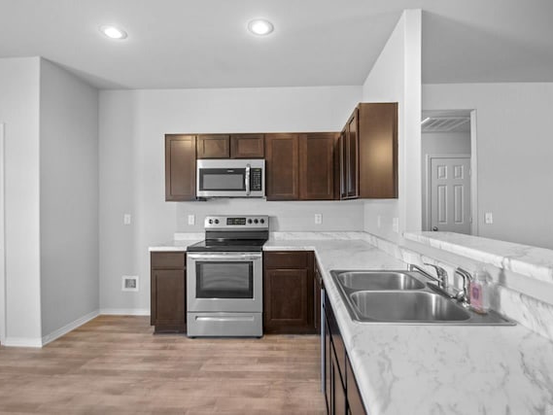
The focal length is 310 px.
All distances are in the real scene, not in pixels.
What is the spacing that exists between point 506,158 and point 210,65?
333cm

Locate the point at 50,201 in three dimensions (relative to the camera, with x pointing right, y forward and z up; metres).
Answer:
(-2.19, 3.09, 0.06)

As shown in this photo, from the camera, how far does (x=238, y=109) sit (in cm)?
375

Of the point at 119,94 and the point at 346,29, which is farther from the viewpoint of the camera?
the point at 119,94

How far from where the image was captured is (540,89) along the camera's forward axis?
3.43 m

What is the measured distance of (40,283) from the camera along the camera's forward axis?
2.98 meters

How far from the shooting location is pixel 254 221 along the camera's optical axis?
144 inches

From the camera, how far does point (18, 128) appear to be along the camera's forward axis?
2988 millimetres

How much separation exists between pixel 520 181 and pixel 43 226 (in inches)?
194

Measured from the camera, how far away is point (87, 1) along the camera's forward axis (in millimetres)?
2154

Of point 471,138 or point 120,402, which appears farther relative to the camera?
point 471,138

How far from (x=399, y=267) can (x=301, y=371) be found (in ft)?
3.75

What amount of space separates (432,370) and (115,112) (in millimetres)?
4146

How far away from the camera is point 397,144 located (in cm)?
232

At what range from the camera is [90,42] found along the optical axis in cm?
271

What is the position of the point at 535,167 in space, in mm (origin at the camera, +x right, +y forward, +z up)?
(2845, 3390, 439)

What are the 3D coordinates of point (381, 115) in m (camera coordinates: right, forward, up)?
(0.79, 2.35, 0.70)

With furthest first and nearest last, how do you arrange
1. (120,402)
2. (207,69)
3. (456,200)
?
1. (456,200)
2. (207,69)
3. (120,402)

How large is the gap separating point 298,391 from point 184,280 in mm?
1581

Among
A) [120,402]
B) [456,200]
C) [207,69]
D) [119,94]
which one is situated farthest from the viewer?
[456,200]

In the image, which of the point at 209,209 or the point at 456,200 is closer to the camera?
the point at 209,209

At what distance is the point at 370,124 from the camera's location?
235 centimetres

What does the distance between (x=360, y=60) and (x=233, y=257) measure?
7.43 ft
